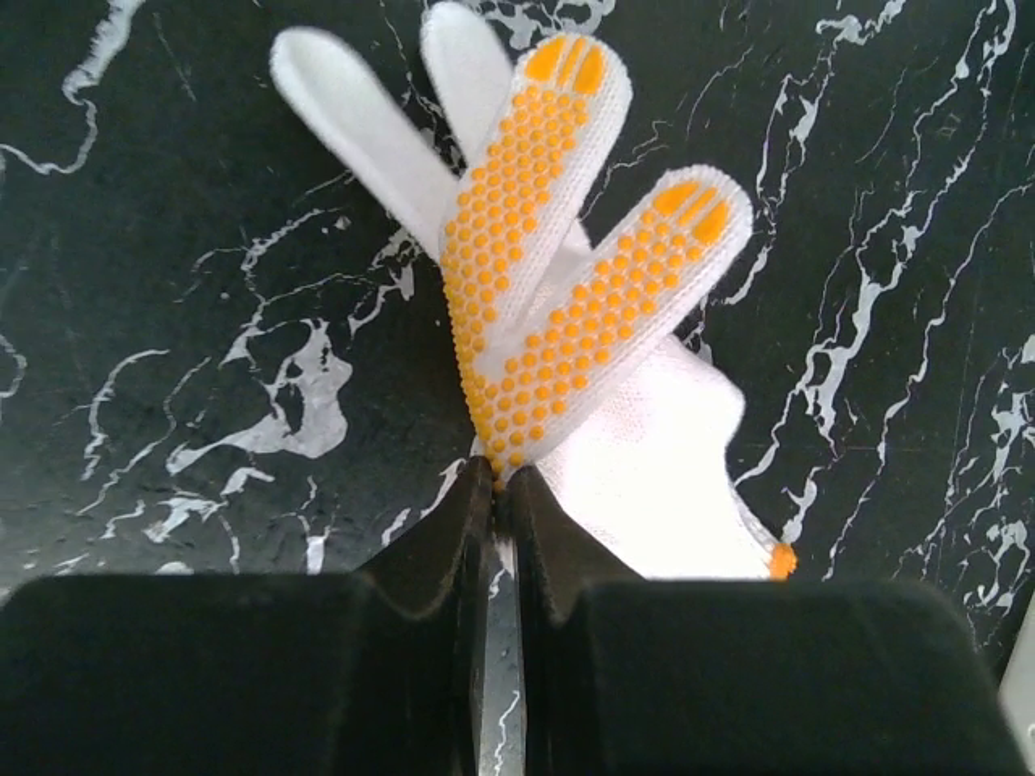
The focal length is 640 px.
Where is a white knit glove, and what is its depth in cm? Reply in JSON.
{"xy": [584, 392], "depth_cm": 14.2}
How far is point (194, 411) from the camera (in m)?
0.176
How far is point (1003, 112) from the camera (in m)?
0.255
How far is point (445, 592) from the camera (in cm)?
7.1
